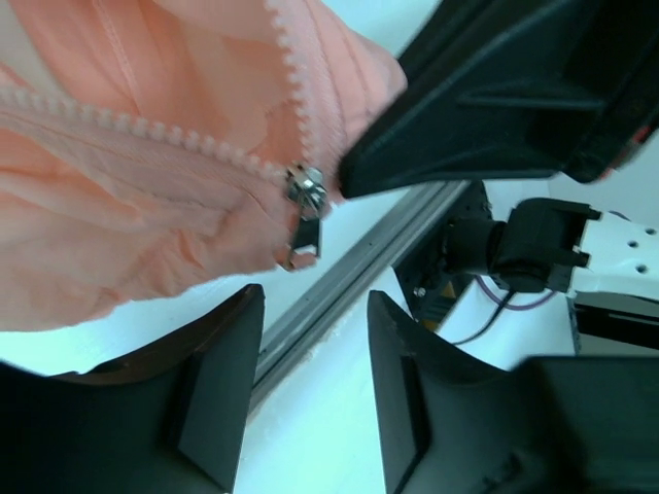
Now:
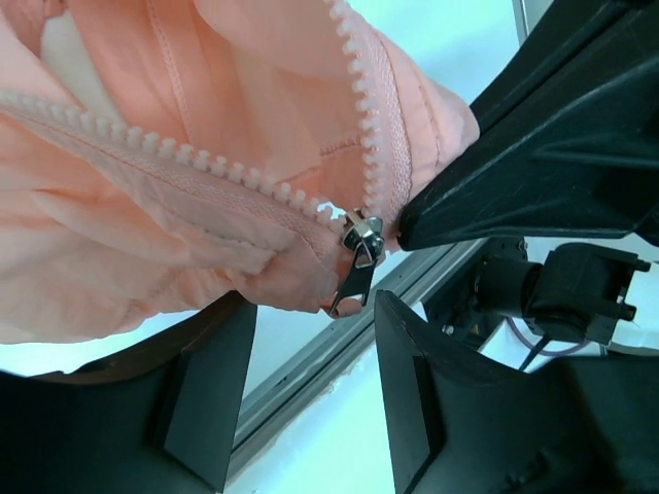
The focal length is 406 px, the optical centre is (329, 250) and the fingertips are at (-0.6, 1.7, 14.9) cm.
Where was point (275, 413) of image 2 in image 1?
[258, 383]
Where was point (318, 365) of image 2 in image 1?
[296, 336]
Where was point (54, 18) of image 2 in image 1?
out of view
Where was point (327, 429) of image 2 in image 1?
[309, 396]
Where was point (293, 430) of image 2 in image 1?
[276, 399]
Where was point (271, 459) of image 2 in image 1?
[256, 427]
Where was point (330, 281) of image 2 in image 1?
[280, 234]
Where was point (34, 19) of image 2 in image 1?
out of view
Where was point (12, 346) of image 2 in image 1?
out of view
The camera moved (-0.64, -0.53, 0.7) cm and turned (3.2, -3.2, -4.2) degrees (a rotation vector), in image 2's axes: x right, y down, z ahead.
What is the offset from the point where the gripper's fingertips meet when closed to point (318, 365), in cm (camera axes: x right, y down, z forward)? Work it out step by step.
In image 1: (296, 336)
Lens distortion: small
With the camera's turn undone = (296, 336) rotated by (-3.2, 3.2, 4.2) degrees = (311, 358)
Parallax in x = 311 - 318 = -7 px, too small to triangulate
Estimated depth ~ 33.3 cm
Right of the camera = (x - centre x) * depth / focal length = (318 - 329) * 33.3 / 406 = -0.9 cm
Down from the camera = (y - centre y) * depth / focal length = (365 - 250) * 33.3 / 406 = 9.4 cm
From the fingertips = (right, down, depth) - fingertips = (-0.9, 9.4, 33.3) - (-0.6, 1.7, 14.9) = (-0.3, 7.7, 18.4) cm
Between the fingers? no
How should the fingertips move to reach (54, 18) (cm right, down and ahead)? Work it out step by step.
In image 1: out of view, so can't triangulate
Estimated depth ~ 18.6 cm
Right of the camera ~ -12.8 cm
Down from the camera ~ -10.8 cm
From the fingertips = (right, down, depth) - fingertips = (-12.8, -10.8, 18.6) - (-0.6, 1.7, 14.9) = (-12.2, -12.5, 3.7) cm
Between the fingers? no
